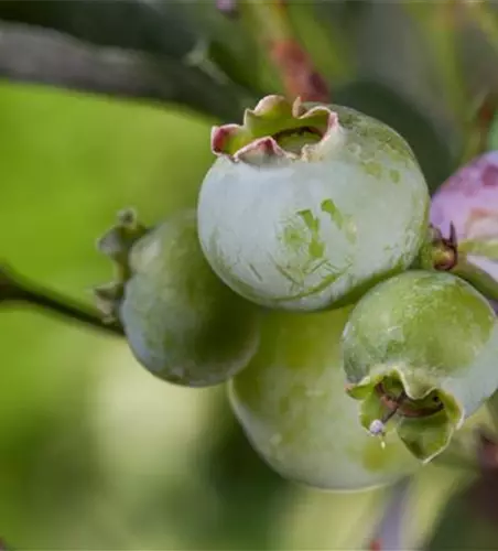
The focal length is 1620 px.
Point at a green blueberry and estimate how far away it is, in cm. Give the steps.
Pixel: (311, 204)
Endpoints: (198, 213), (428, 195)
Size in the image = sqrt((428 - 198)^2 + (213 - 195)^2) = 231 px
Actual size ≈ 1.2 cm
Distance = focal length * actual size / size in the image = 1620 * 1.2 / 231 = 8.4 cm
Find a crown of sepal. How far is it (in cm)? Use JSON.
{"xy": [274, 131], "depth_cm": 8.8}
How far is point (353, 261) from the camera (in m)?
0.09
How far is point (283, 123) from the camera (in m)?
0.09
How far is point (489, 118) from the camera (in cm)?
12.1
